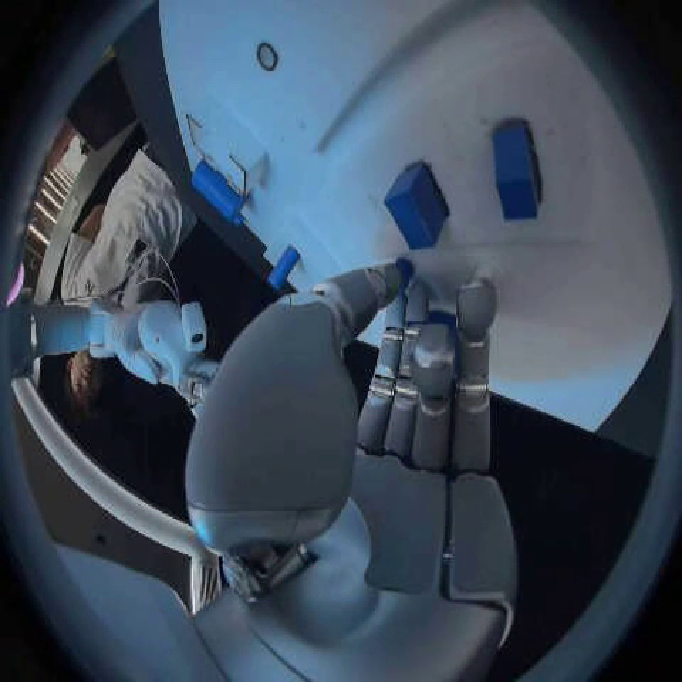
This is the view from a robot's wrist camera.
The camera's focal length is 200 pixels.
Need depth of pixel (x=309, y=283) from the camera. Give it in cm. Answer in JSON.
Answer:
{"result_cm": 23.5}
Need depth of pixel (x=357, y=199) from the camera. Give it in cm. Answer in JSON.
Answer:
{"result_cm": 9.3}
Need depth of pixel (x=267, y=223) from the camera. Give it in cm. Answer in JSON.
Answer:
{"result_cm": 19.0}
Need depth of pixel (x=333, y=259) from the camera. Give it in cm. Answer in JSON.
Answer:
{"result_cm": 16.2}
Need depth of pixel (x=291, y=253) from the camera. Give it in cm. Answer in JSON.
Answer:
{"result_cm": 17.5}
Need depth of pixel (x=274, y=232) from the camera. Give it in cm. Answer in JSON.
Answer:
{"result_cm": 19.3}
